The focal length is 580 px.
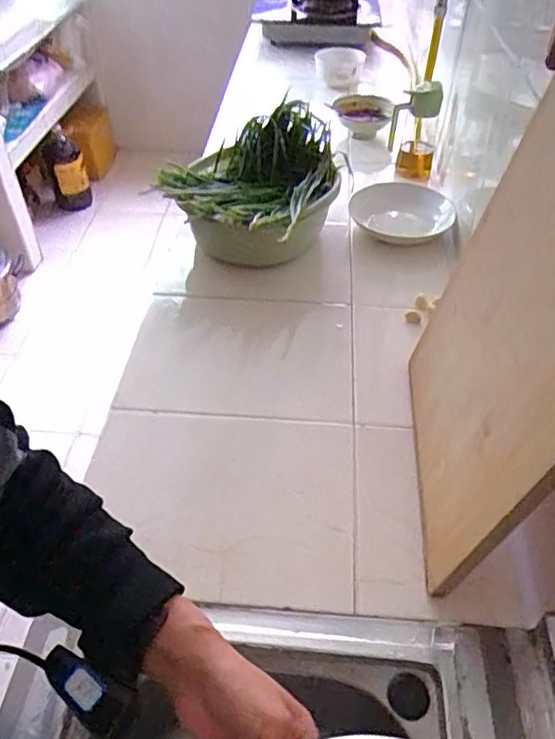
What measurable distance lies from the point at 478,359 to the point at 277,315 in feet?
1.50

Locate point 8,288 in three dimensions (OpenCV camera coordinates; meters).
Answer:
(-0.983, -0.296, 2.131)

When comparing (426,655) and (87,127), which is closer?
(426,655)

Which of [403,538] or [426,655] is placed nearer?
[426,655]

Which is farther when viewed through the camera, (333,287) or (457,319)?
(333,287)

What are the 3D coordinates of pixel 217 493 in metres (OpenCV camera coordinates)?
(-0.073, 0.152, 0.715)

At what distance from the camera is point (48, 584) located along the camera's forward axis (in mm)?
412

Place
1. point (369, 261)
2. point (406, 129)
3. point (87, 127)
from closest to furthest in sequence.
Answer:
point (369, 261)
point (406, 129)
point (87, 127)

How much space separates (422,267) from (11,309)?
5.423ft

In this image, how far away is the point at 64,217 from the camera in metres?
2.73

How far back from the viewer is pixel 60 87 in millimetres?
2545

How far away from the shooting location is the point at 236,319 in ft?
3.33

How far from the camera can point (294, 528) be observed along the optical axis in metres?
0.68

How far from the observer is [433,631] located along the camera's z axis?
1.958ft

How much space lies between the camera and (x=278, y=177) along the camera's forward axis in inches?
44.47

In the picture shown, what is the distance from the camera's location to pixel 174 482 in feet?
2.37

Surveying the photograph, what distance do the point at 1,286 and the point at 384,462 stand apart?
6.013 ft

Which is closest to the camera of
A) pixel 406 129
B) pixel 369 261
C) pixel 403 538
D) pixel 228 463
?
pixel 403 538

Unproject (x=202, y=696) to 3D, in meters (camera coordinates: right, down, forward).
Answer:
(-0.049, 0.215, 0.384)

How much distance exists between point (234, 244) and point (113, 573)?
25.78 inches

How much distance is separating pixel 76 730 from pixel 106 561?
228 millimetres

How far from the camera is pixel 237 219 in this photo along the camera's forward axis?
0.93 meters

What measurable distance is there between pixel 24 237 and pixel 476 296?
2.01 metres
